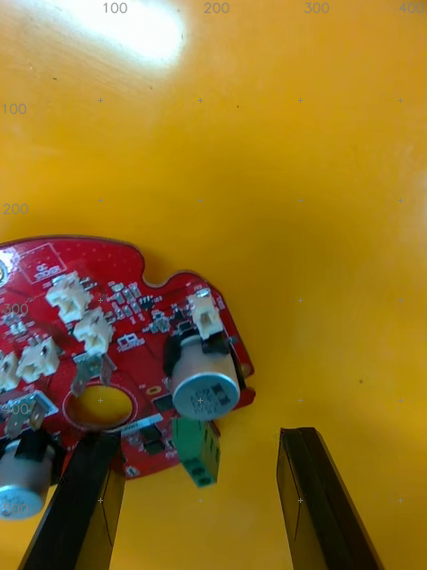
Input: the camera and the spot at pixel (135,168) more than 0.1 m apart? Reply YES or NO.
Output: NO
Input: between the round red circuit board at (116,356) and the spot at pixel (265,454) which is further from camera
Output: The spot at pixel (265,454)
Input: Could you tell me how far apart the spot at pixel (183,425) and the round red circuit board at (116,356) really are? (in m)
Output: 0.030 m
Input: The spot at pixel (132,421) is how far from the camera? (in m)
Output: 0.106 m
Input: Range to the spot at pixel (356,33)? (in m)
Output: 0.077 m
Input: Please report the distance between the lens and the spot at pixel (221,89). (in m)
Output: 0.080 m
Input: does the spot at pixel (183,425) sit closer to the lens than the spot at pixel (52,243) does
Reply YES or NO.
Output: NO
